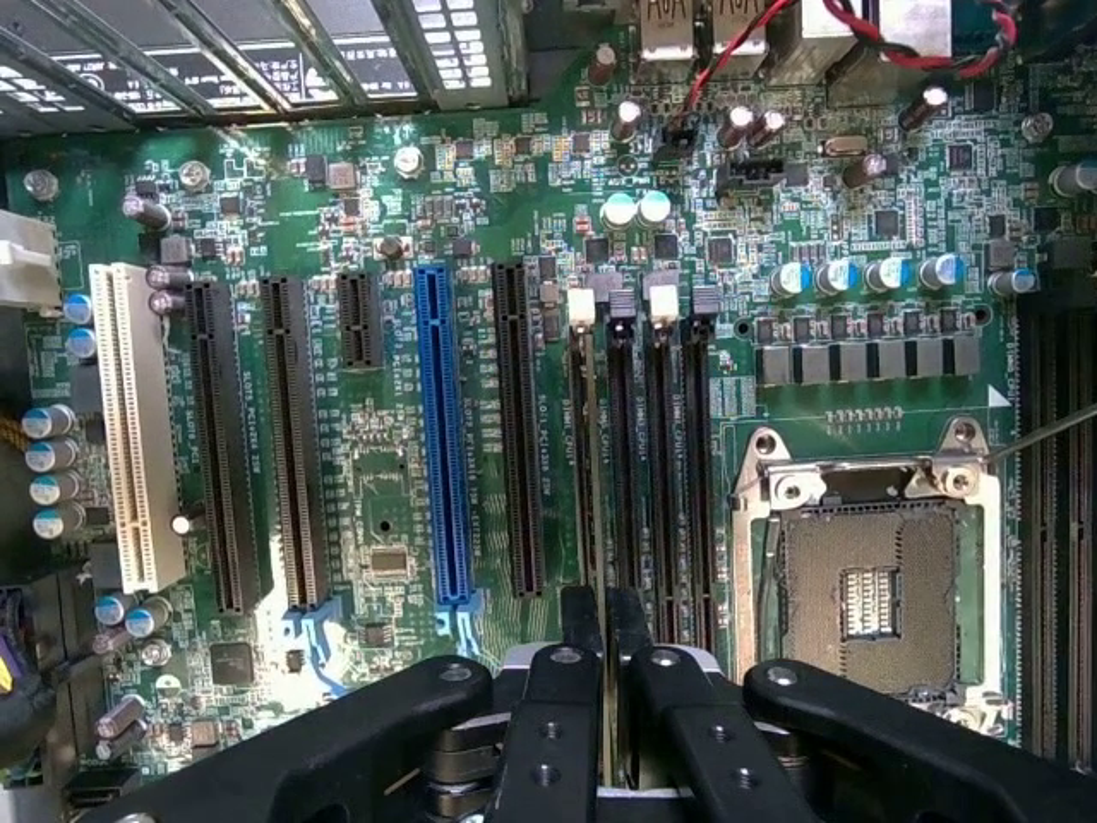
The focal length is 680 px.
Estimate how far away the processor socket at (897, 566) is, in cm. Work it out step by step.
Actual size: about 7.8 cm
Endpoints: (732, 566), (1001, 566)
Size in the image = 1001 - 732 = 269 px
Depth = focal length * actual size / size in the image = 680 * 7.8 / 269 = 19.7 cm
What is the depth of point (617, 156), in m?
0.184
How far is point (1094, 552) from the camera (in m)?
0.191
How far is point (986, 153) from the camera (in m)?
0.184
